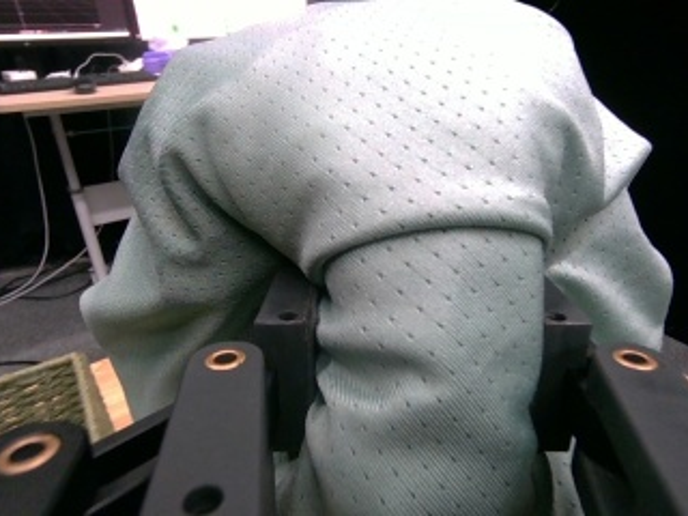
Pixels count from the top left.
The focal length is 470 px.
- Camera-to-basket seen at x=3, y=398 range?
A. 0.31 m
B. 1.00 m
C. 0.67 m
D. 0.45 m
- A
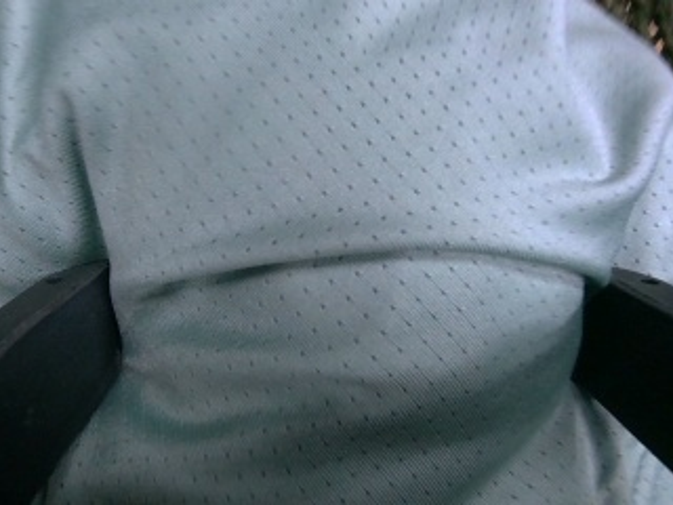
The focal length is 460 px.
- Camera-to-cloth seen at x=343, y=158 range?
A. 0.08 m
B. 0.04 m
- A
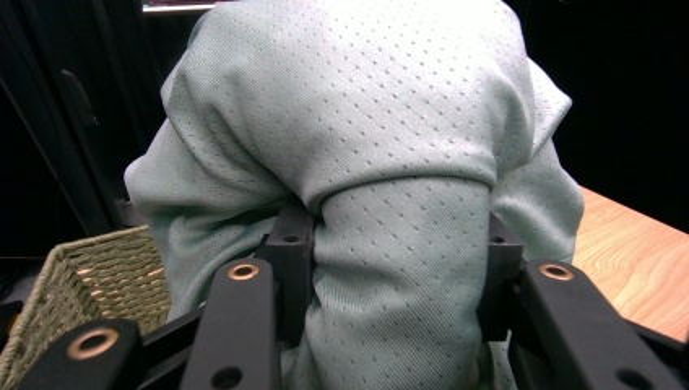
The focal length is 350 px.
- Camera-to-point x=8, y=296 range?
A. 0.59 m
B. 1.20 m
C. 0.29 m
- B
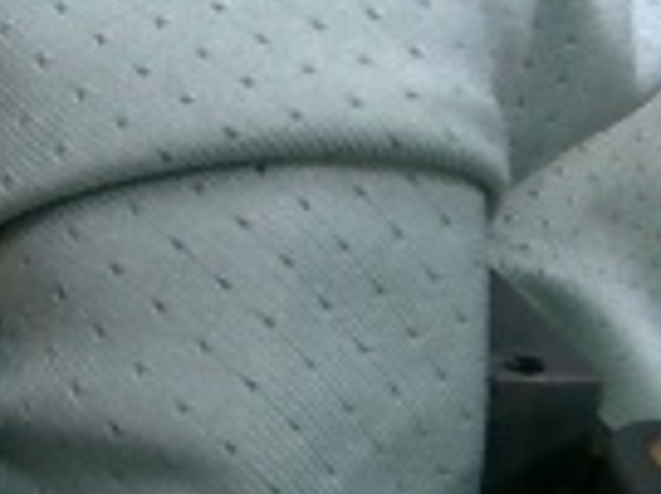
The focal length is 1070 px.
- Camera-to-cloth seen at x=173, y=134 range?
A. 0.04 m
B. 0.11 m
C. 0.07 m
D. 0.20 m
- C
